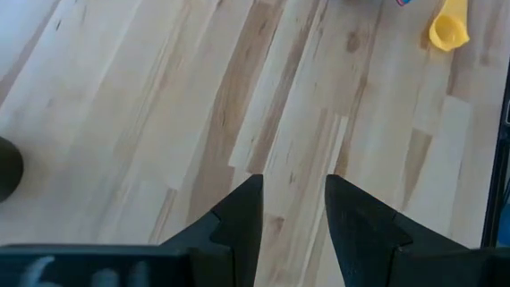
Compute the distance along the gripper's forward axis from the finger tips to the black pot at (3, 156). about 16.8 centimetres
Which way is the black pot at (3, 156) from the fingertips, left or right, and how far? left by 28.2 centimetres
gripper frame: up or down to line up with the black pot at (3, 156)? down
